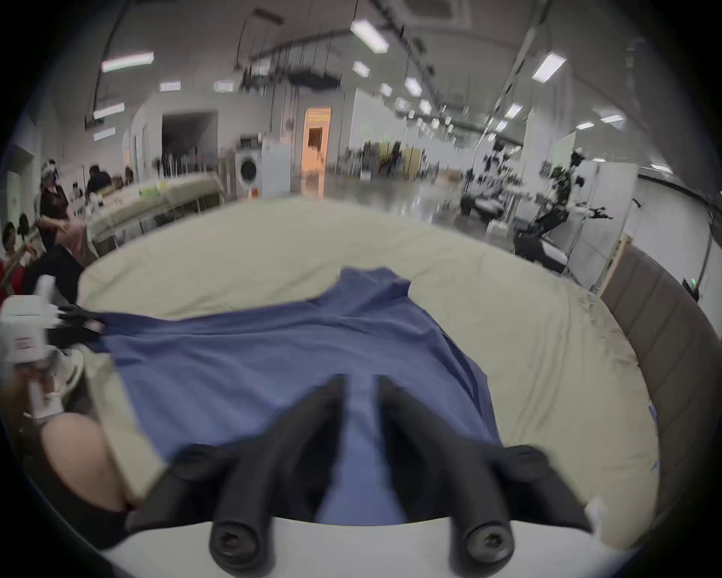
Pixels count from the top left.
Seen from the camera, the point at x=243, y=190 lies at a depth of 2.47 meters.
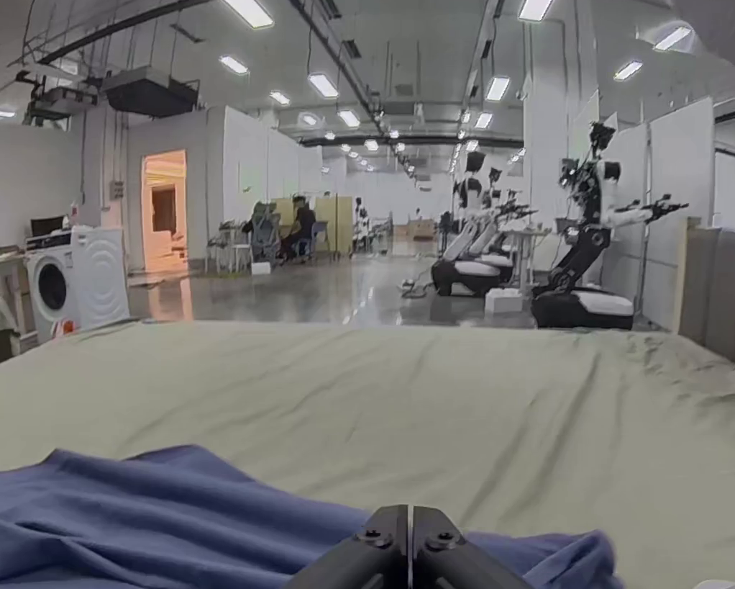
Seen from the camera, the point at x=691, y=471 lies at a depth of 0.37 meters.
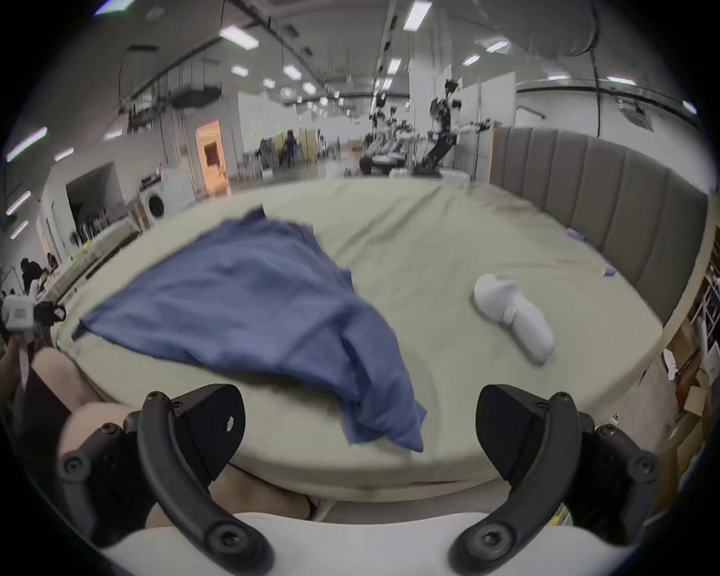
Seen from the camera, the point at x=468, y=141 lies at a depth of 2.79 meters.
